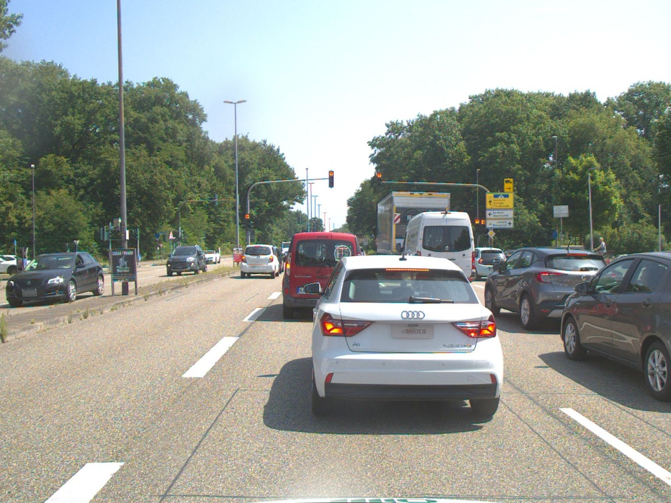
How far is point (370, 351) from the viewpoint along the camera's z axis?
226 inches

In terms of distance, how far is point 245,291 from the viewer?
22.5 meters

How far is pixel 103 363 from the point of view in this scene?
8656 millimetres

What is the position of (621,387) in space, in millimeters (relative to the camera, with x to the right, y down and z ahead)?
(3211, 1453, 7548)

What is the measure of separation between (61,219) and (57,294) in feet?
197

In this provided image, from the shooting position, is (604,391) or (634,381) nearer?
(604,391)

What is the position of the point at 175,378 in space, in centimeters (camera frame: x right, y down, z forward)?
(-184, 139, 783)

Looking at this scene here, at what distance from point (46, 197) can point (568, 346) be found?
7349 cm

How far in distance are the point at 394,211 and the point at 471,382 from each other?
24390mm

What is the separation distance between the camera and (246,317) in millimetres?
14378

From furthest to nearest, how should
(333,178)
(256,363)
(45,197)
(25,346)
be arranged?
(45,197)
(333,178)
(25,346)
(256,363)

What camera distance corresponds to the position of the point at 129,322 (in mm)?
13250

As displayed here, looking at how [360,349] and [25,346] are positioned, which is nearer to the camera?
[360,349]

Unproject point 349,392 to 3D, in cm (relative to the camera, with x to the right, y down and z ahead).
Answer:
(12, 112, 564)

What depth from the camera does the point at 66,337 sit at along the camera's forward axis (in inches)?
436

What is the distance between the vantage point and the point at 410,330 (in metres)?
5.79

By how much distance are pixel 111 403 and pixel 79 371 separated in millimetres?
1813

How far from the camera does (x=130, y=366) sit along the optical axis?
8.58m

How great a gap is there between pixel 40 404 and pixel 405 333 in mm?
3560

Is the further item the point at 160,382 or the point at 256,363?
the point at 256,363

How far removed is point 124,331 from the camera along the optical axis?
1184 centimetres

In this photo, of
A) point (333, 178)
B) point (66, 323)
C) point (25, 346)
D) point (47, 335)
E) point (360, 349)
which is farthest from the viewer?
point (333, 178)

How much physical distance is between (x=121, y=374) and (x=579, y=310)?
237 inches
